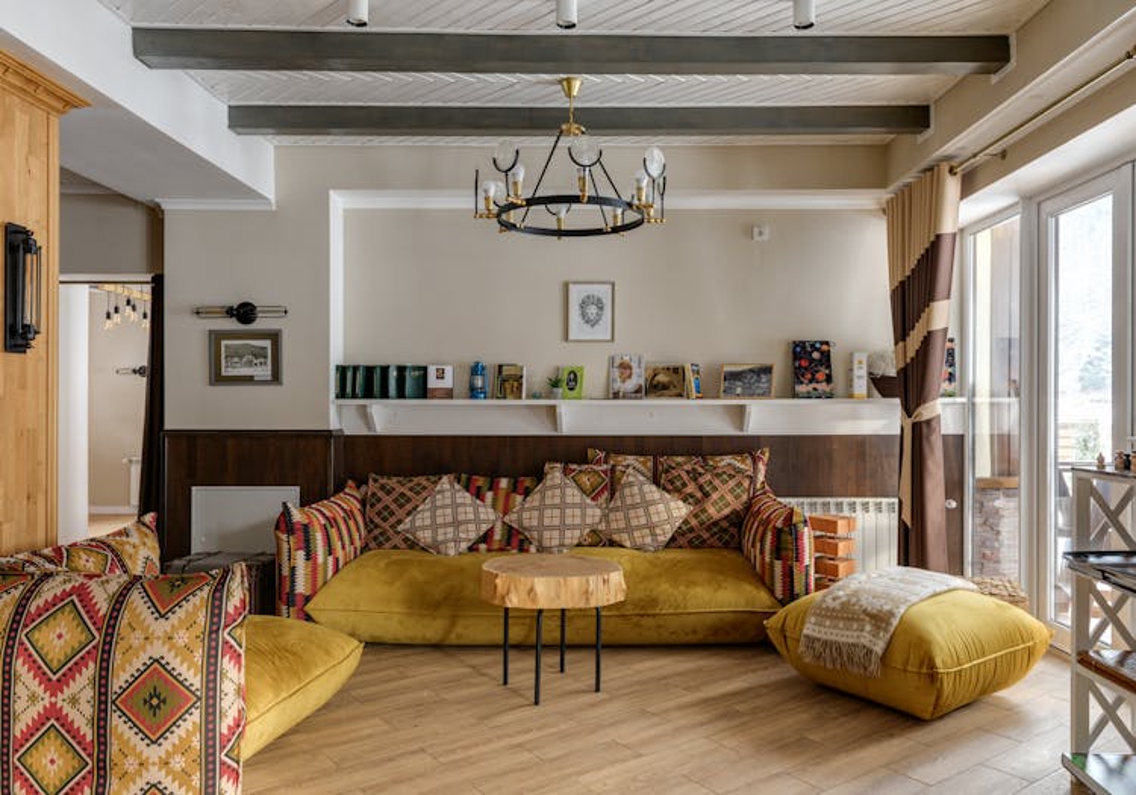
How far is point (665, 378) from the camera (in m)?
5.625
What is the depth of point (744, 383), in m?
5.613
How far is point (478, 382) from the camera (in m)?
5.555
